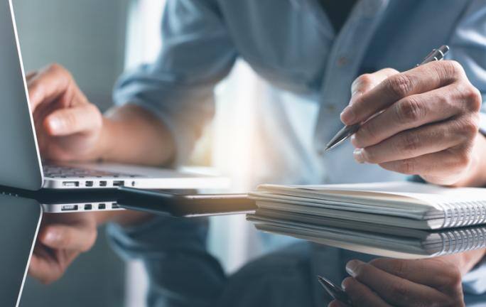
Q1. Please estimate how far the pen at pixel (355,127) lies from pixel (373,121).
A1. I'd say 0.7 in.

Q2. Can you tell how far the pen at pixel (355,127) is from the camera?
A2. I'd say 23.8 in.

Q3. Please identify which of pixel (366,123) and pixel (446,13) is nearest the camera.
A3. That's pixel (366,123).

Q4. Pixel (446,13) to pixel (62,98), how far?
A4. They're about 17.1 in apart.

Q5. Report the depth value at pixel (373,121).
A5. The camera is 23.3 in from pixel (373,121).

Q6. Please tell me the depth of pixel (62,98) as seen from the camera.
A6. The depth is 32.2 in.

